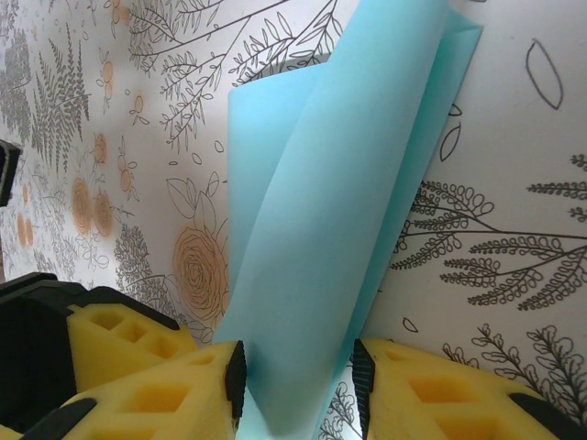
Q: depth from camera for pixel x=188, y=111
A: 14.4 cm
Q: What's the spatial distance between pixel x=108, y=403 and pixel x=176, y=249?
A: 10.3 cm
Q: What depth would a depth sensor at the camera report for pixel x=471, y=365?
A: 7.7 cm
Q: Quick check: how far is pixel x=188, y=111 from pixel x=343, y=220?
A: 9.4 cm
